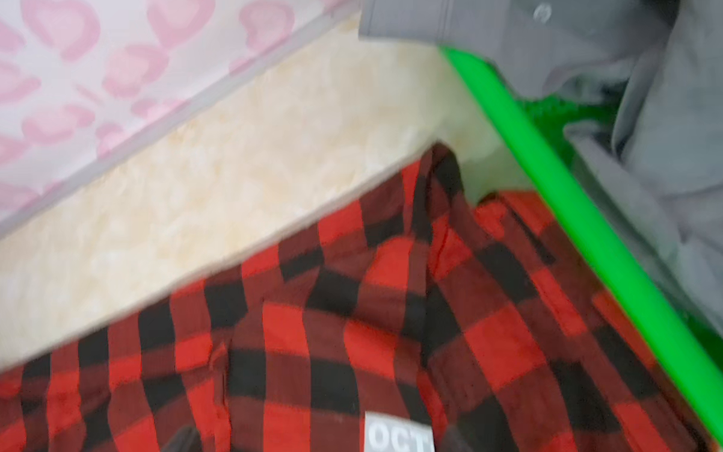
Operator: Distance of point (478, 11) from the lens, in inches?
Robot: 9.6 in
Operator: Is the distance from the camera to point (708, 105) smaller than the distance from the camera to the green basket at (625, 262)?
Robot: Nope
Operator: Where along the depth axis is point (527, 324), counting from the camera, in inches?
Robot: 10.8 in
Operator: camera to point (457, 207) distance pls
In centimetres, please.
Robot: 30.0 cm
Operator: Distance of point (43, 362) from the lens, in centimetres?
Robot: 38.4 cm
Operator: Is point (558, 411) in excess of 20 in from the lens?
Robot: Nope
